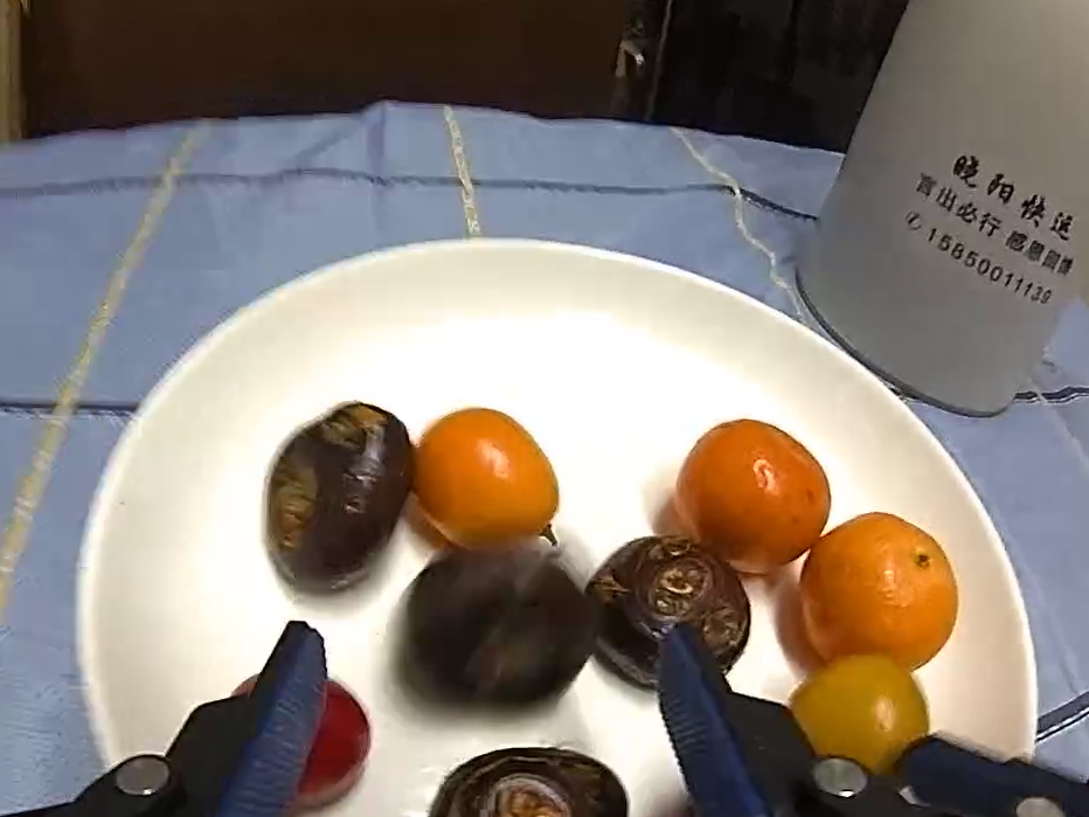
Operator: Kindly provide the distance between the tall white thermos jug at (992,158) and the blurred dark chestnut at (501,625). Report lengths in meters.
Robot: 0.261
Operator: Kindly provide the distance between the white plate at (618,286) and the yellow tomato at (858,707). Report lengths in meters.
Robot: 0.170
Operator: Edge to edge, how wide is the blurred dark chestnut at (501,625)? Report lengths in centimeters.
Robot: 4.4
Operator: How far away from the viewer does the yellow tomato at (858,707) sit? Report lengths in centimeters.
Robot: 13.8
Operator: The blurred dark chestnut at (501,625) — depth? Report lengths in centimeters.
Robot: 14.6
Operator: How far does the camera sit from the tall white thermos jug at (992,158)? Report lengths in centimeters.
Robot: 21.7
